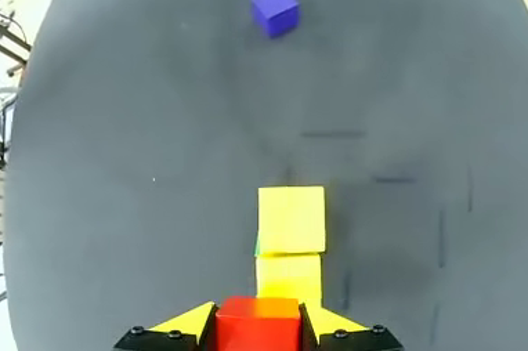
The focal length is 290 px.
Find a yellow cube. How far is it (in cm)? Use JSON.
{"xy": [292, 210], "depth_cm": 13.0}
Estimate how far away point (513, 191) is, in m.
0.21
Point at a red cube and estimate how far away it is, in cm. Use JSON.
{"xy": [257, 328], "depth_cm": 9.1}
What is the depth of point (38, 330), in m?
0.23
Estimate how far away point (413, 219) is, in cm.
21.4
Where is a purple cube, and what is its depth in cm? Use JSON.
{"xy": [277, 8], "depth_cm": 20.1}
